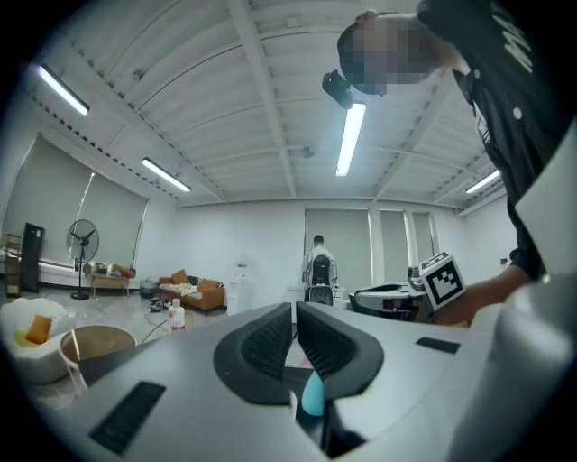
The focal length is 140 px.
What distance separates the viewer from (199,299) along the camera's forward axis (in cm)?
222.6

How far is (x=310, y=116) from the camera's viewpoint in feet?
4.454

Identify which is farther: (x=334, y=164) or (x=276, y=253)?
(x=276, y=253)

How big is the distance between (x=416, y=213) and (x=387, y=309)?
13.257 feet

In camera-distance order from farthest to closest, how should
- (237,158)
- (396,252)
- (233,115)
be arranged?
1. (396,252)
2. (237,158)
3. (233,115)

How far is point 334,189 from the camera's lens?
2923 mm

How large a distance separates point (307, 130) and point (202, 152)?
179.0 cm

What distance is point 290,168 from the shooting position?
7.109 ft

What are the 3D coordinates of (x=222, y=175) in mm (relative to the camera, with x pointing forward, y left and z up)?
(2579, 1423, 1189)

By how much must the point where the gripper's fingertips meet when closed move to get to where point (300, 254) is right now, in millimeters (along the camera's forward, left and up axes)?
(2747, -226, -422)

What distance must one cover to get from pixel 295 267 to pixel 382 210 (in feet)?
8.186

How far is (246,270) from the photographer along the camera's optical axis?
279.8 centimetres

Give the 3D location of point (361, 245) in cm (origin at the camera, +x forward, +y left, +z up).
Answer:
(285.6, -163.6, -32.1)

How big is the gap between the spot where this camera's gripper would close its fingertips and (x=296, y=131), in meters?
2.047

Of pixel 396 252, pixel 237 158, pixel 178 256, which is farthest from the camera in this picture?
pixel 178 256

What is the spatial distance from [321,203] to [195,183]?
311.1 centimetres

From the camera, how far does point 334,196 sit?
9.478 ft

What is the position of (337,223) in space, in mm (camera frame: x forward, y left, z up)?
(3041, -1110, 195)

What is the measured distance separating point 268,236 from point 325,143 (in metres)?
2.183

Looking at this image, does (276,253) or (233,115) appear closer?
(233,115)

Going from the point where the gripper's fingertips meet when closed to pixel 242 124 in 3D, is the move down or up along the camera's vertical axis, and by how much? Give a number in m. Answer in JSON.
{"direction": "up", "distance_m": 1.481}

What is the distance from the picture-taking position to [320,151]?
1.559 meters

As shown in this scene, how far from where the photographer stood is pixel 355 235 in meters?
2.924

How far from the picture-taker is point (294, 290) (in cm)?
229.4

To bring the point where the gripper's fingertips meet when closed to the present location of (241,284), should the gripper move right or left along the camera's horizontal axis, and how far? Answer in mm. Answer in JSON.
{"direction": "left", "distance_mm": 987}

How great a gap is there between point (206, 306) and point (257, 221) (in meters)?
2.162

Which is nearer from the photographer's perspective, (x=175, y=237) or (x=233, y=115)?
(x=233, y=115)
